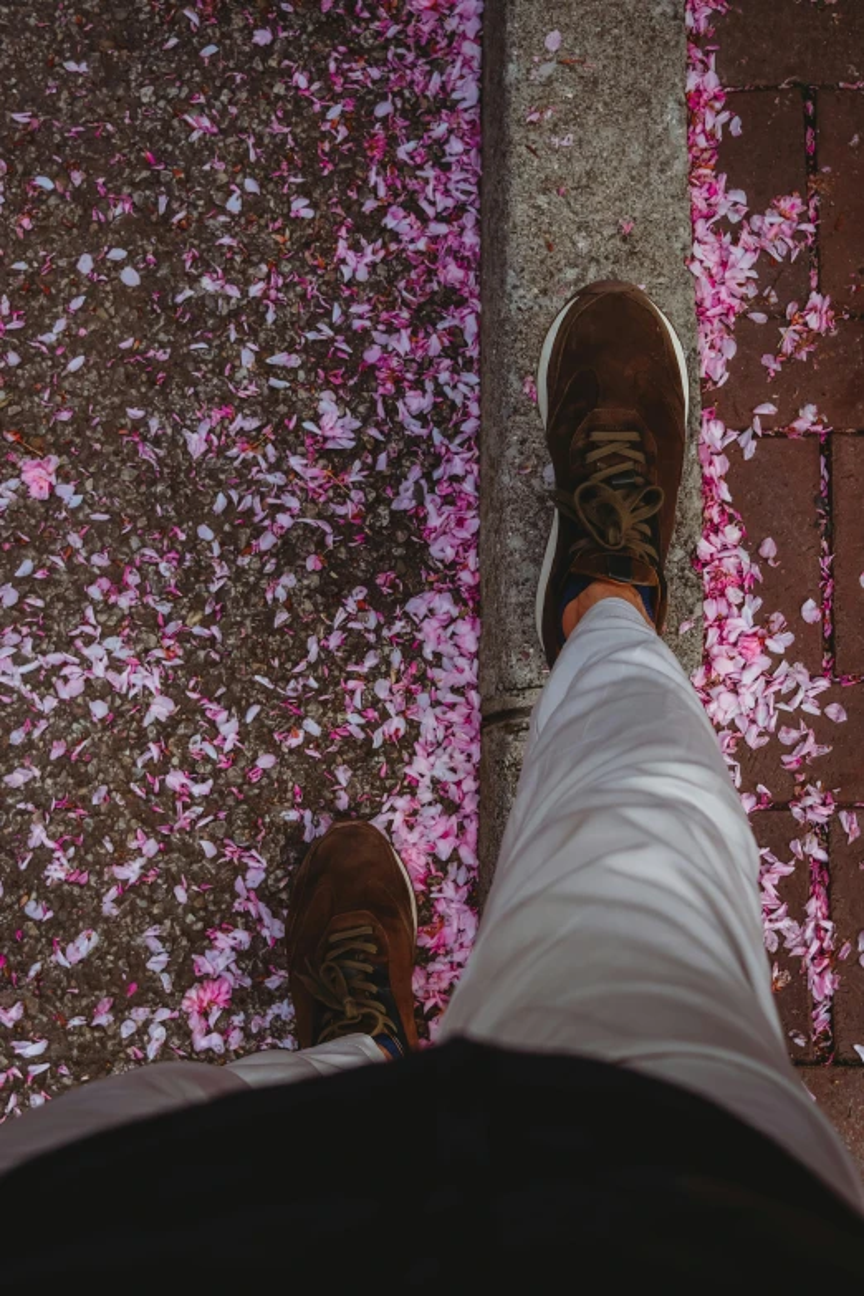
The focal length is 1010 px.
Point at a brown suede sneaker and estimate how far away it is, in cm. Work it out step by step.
Location: (609, 446)
Edges: (550, 664), (619, 283)
Apparent size = sqrt((619 - 550)^2 + (664 - 283)^2) = 387 px
Real size ≈ 27.0 cm
Distance = focal length * real size / apparent size = 1010 * 27.0 / 387 = 70.5 cm
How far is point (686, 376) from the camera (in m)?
0.716
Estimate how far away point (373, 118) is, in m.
0.738
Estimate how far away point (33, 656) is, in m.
0.726
